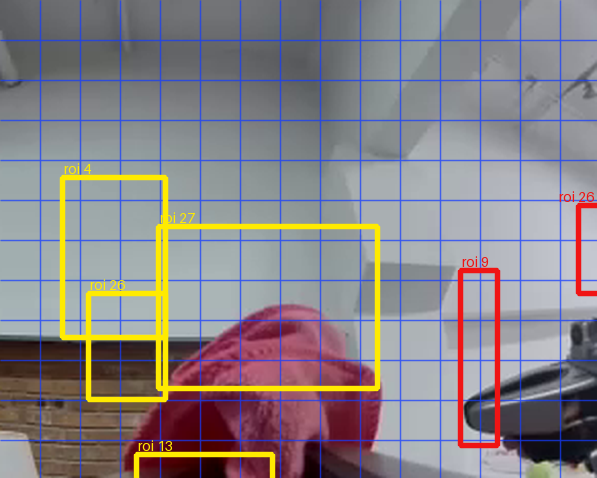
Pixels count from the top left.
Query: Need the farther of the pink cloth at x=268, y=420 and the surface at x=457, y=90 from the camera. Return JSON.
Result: {"value": "surface at x=457, y=90"}
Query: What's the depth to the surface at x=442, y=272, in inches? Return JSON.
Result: {"value_in": 44.5}
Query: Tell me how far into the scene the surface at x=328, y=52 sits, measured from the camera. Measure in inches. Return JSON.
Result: {"value_in": 62.1}
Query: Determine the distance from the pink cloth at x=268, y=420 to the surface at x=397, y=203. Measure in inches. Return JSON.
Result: {"value_in": 46.0}
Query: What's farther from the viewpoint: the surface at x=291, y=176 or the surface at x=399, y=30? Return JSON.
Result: {"value": "surface at x=291, y=176"}
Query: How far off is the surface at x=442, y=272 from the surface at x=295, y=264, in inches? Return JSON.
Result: {"value_in": 21.7}
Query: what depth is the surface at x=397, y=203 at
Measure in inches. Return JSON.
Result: {"value_in": 46.4}
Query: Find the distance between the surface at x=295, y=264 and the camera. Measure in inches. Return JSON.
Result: {"value_in": 45.6}
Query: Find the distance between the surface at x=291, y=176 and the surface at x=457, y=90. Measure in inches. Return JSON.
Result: {"value_in": 28.5}
